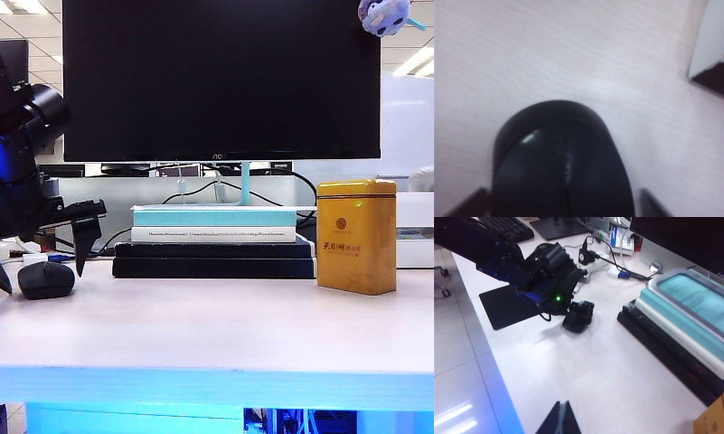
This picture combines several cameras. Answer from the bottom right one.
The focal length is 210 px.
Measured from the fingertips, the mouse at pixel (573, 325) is 411 mm away.
